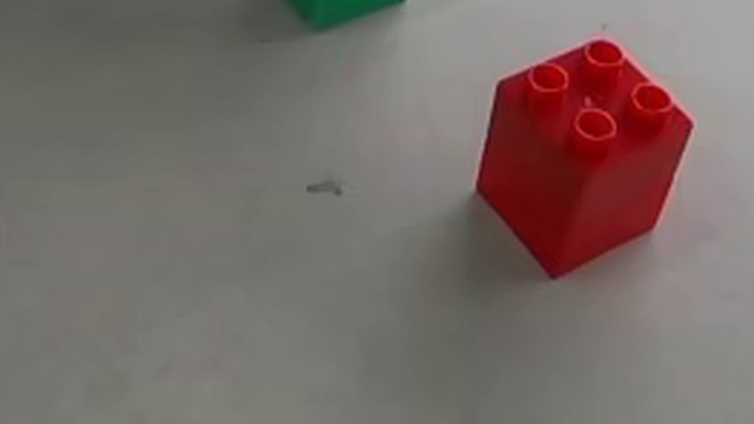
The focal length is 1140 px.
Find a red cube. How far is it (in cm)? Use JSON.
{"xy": [583, 144], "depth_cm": 22.7}
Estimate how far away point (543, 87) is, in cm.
24.2
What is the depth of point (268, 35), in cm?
29.9
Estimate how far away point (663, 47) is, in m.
0.298
